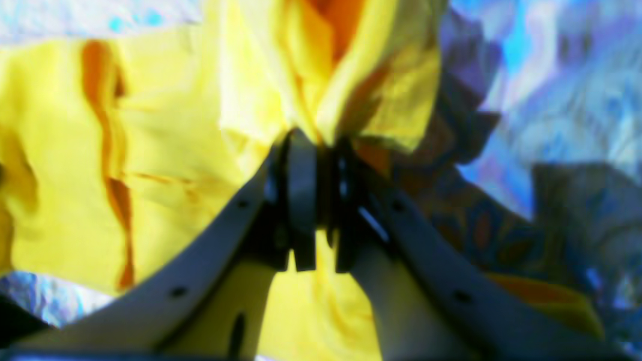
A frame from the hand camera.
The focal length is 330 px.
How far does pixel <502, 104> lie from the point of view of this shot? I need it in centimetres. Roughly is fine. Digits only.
15
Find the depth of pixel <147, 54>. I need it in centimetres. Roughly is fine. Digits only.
22
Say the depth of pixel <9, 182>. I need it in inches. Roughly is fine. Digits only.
11
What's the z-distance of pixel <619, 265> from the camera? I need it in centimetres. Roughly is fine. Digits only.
14
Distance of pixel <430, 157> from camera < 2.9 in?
No
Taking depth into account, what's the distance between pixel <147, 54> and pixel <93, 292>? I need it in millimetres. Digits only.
201
